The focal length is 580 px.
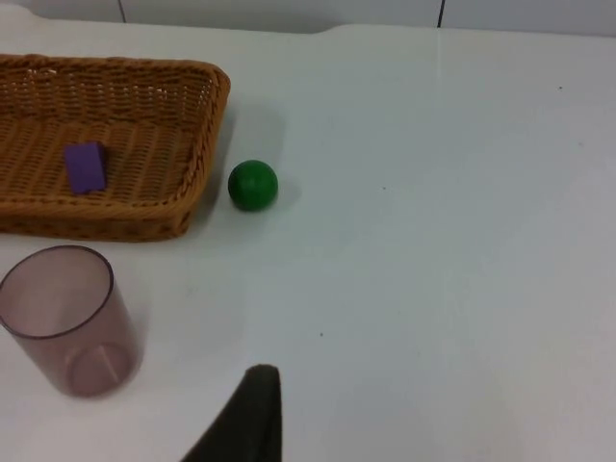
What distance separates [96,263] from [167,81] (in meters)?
0.26

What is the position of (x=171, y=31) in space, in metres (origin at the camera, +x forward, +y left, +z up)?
(0.734, 0.168, 0.269)

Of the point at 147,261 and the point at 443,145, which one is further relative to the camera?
the point at 443,145

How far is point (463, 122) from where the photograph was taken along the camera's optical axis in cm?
61.7

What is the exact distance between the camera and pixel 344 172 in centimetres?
56.5

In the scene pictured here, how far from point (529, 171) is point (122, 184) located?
1.256ft

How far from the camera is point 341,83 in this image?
66.3 centimetres

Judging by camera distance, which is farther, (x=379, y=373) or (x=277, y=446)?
(x=379, y=373)

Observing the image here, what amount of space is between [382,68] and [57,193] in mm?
381

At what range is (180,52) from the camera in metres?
0.70

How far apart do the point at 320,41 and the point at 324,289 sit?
37.6 centimetres

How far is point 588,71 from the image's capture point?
26.76 inches

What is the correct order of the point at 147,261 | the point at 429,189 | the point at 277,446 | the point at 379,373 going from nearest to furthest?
the point at 277,446 → the point at 379,373 → the point at 147,261 → the point at 429,189

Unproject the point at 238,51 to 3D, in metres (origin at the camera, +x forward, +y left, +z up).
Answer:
(0.705, 0.082, 0.235)

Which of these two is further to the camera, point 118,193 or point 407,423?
point 118,193

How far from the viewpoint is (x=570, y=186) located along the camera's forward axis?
55.3 centimetres

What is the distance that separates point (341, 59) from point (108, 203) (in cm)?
36.0

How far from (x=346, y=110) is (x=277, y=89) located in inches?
3.29

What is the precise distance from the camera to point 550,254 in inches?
19.62

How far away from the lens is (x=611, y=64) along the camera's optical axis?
0.69 m

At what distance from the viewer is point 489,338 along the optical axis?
0.44m

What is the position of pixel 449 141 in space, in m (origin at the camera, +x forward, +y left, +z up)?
(0.597, -0.145, 0.108)

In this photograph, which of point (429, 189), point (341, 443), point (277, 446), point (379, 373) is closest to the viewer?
point (277, 446)
